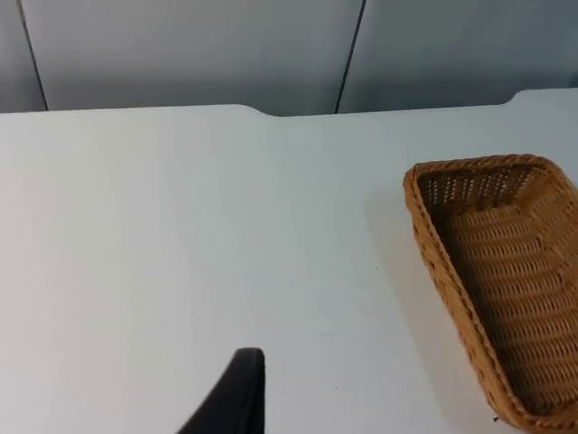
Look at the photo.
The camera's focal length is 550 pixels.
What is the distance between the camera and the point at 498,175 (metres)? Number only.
0.635
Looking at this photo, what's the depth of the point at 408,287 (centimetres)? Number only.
58.8
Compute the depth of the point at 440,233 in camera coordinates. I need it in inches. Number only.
24.7
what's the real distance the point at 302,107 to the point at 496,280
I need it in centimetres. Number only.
37.7
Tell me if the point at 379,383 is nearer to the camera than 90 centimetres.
yes
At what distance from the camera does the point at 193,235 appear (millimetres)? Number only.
595
